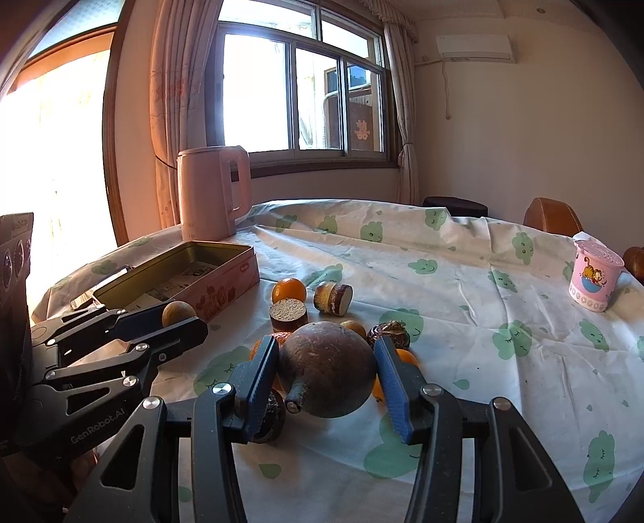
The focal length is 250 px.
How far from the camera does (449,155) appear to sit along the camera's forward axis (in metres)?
2.03

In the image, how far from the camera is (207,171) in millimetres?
447

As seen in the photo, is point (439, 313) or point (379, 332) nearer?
point (379, 332)

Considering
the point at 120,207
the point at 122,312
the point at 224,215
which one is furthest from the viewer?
the point at 120,207

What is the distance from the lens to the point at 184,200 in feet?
1.53

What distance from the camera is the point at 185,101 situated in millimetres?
754

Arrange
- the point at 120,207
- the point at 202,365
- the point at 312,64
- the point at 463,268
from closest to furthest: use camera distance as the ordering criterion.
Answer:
the point at 202,365 < the point at 463,268 < the point at 120,207 < the point at 312,64

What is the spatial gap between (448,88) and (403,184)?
1211mm

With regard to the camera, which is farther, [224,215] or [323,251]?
[224,215]

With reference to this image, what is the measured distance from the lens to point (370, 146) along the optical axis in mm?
2056

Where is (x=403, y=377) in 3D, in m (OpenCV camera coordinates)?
(0.030, 0.037, 0.084)

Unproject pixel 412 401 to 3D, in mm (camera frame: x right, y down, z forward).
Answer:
(29, 41, 71)

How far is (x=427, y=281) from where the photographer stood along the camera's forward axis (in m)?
0.30

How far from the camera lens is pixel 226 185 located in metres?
0.49

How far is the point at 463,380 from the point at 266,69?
1780 millimetres

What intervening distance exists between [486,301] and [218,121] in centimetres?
136.5

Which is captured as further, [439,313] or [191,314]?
[439,313]

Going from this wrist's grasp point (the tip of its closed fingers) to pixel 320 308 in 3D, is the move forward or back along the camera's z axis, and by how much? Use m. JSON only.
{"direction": "forward", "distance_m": 0.117}

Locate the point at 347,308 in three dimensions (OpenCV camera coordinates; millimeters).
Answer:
(23, 32, 249)

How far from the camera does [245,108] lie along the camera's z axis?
1.17 metres

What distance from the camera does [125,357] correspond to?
0.09 metres

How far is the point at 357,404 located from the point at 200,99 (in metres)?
1.32

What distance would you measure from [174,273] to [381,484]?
0.39m

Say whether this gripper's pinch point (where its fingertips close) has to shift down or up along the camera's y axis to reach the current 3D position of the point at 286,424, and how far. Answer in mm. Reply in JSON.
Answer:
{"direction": "down", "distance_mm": 59}

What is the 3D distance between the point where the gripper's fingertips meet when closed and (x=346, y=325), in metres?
0.07

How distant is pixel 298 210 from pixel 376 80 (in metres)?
2.20

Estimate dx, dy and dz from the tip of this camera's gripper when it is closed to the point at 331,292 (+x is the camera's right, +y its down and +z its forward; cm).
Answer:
(0.5, -2.2, 10.9)
